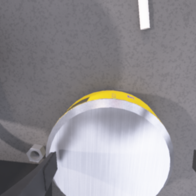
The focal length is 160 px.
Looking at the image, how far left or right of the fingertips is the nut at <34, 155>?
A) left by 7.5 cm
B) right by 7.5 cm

A

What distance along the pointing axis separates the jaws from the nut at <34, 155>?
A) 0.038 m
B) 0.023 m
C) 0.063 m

A

